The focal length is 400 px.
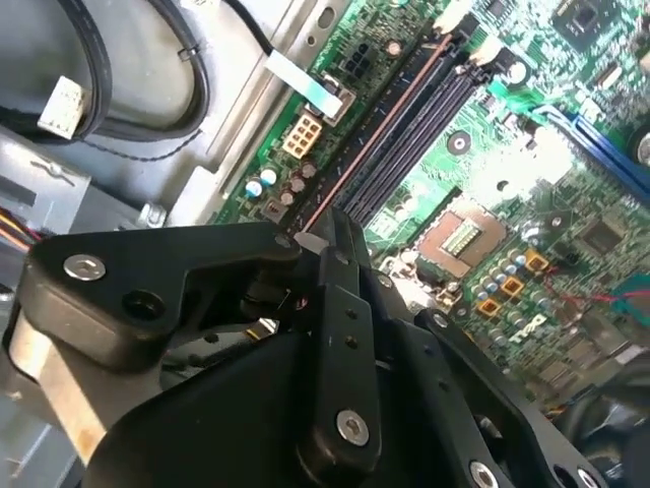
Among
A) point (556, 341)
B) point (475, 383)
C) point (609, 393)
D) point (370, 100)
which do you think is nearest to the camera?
point (475, 383)

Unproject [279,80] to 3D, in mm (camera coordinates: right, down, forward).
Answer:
(-21, -78, 193)

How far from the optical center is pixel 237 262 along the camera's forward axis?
93 millimetres

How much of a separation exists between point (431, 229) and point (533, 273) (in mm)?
72

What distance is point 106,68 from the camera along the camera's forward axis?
17.1 centimetres

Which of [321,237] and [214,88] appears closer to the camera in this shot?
[321,237]

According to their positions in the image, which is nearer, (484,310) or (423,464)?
(423,464)

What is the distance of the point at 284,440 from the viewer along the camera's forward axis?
64 mm

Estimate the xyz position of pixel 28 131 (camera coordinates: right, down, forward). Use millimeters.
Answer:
(-129, -49, 173)

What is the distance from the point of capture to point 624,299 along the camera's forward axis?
0.786ft

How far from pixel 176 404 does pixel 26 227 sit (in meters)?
0.195

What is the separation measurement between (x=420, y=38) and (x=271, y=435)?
6.75 inches

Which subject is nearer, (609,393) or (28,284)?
(28,284)

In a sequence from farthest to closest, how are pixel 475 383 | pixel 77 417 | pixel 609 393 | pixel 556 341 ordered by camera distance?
1. pixel 556 341
2. pixel 609 393
3. pixel 475 383
4. pixel 77 417

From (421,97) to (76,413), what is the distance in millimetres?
175

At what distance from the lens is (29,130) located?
17.3cm

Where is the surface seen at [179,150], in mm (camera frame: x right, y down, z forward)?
(-77, -49, 212)

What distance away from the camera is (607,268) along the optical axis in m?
0.237

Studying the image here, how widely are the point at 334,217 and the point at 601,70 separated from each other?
148 mm

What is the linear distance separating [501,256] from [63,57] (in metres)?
0.250

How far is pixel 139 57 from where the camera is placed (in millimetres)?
192

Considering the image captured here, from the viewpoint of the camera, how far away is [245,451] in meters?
0.059

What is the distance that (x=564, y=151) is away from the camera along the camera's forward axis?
0.202 meters
